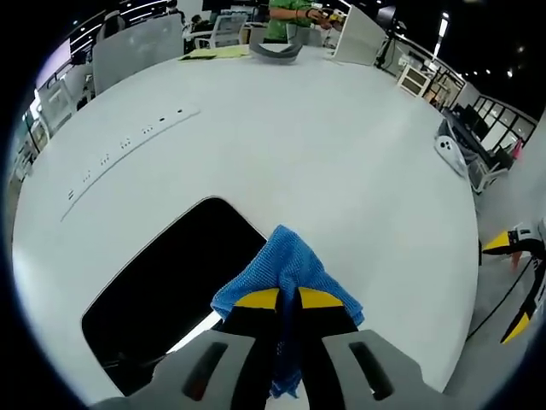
the spot at (419,280) to the blue cloth at (287,272) straight line:
170 millimetres.
the spot at (203,159) z distance from camera:
188 millimetres.
the spot at (323,173) distance to camera:
206 millimetres.
depth difference (the spot at (396,98) farther than the blue cloth at (287,272)):
408 millimetres.
d(the spot at (267,296), the white bench at (324,154)):
190 millimetres.
nearer item, the spot at (326,263) vs the white bench at (324,154):
The spot at (326,263).
the spot at (434,216) → the spot at (323,173) length:
204 millimetres.
